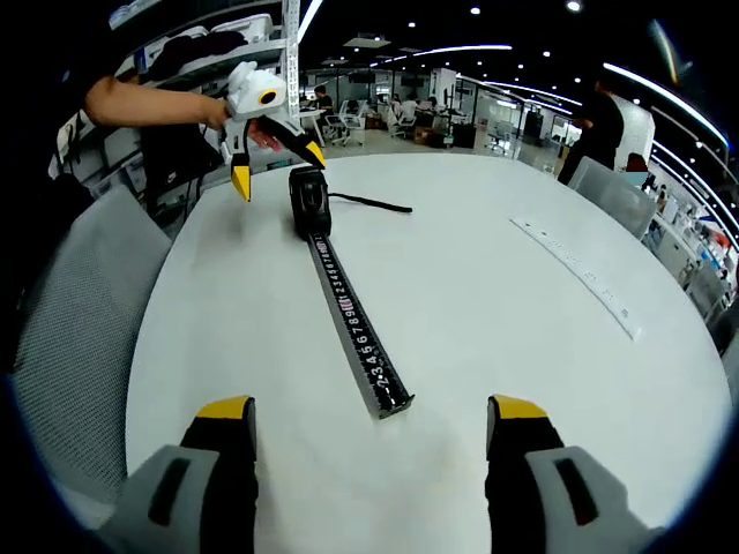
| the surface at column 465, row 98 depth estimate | 389.8 centimetres |
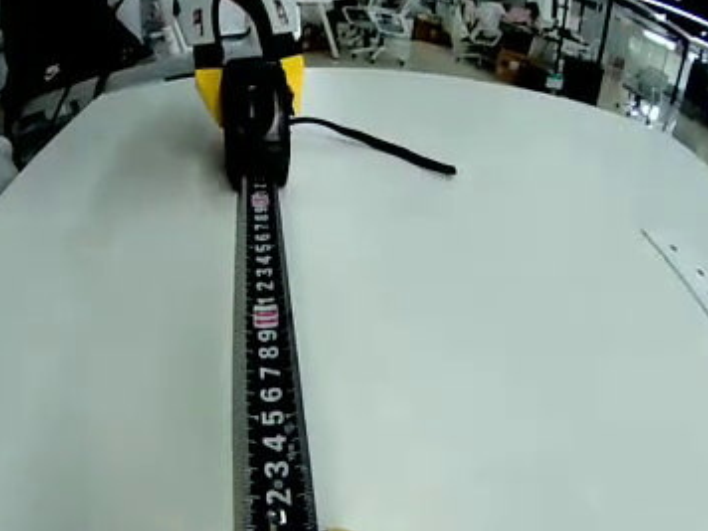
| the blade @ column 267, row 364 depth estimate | 15.6 centimetres |
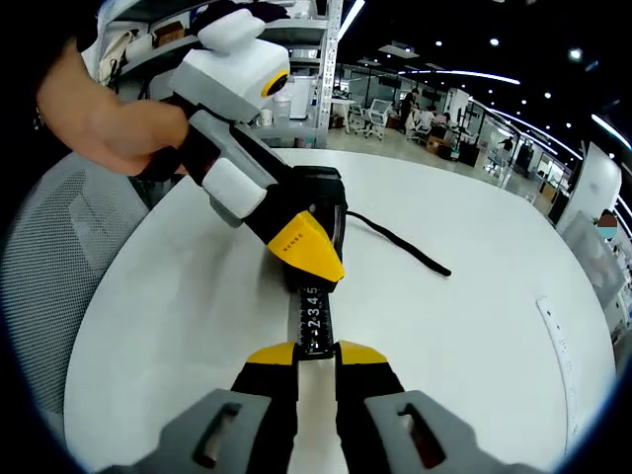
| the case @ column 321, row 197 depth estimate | 14.2 centimetres |
